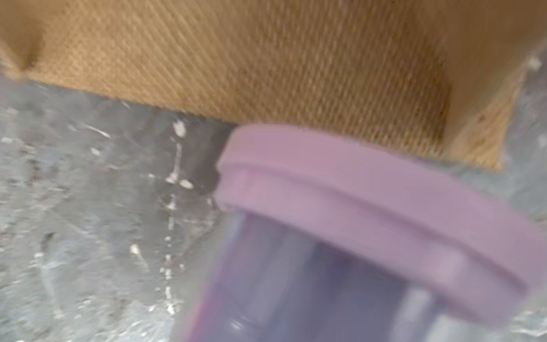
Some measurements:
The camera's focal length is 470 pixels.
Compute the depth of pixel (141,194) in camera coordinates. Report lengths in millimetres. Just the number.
188
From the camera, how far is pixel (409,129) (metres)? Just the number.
0.187
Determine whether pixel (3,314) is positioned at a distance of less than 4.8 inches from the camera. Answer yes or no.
No
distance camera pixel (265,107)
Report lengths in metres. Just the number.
0.182
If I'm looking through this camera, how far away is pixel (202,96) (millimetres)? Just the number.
180
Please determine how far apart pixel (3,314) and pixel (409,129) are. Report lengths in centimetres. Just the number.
17.3
